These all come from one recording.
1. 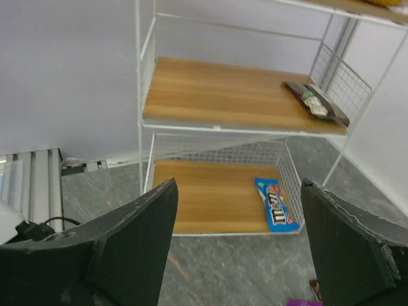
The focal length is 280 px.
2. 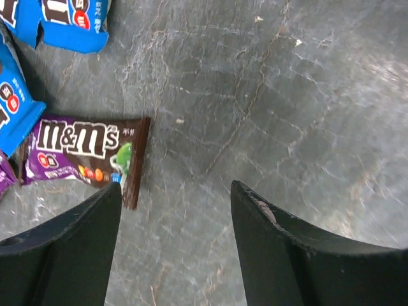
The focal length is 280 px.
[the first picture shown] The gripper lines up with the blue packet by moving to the right.
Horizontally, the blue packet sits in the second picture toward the left.
